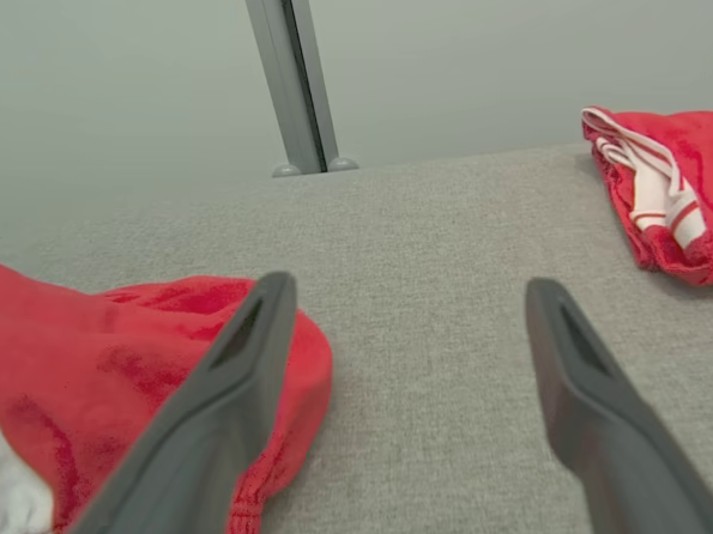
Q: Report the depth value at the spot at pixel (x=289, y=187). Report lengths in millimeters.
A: I'd estimate 410 millimeters.
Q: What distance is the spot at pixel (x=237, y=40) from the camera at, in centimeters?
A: Approximately 64.6 centimeters.
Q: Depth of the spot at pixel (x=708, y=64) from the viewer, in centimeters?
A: Depth: 60.4 centimeters.
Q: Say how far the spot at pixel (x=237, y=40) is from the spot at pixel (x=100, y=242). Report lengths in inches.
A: Around 13.9 inches, point to point.
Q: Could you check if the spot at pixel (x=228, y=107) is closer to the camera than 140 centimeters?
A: yes
